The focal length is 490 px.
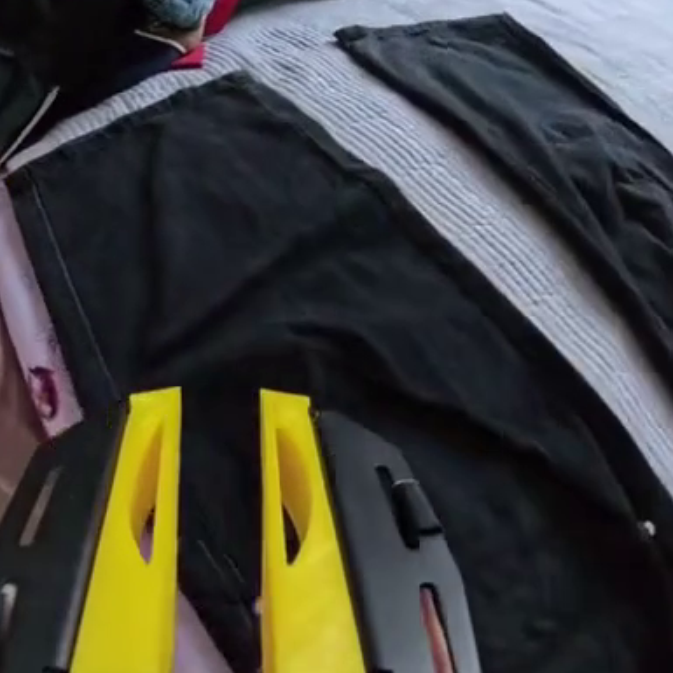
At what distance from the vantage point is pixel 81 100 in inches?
14.91

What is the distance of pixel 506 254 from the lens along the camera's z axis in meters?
0.325

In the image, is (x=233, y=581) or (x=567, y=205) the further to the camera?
(x=567, y=205)

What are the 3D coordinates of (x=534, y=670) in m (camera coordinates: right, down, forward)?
(0.103, 0.152, 0.194)

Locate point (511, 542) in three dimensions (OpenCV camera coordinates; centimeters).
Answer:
(9.1, 9.9, 22.7)

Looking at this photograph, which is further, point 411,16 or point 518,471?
point 411,16

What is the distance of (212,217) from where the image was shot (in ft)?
1.034

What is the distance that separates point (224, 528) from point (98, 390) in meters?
0.107

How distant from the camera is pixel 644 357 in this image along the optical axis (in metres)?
0.299

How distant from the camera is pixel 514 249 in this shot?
1.084 ft

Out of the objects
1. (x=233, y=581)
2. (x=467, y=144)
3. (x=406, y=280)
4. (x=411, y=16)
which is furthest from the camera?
(x=411, y=16)

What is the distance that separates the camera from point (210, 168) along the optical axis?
34.1 cm

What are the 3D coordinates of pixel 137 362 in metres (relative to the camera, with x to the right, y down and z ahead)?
(-0.110, 0.013, 0.257)

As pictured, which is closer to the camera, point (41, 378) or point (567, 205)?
point (41, 378)

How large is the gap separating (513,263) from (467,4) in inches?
19.02

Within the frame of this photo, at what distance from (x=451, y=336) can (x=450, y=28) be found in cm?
43.5

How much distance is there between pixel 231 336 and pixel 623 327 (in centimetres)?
25.6

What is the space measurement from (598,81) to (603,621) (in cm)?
56.7

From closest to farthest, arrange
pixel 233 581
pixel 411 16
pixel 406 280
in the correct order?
pixel 233 581
pixel 406 280
pixel 411 16

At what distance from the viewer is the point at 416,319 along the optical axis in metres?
0.284

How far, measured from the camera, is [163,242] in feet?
0.992

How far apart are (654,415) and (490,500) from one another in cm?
13.3

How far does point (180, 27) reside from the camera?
40.3 centimetres
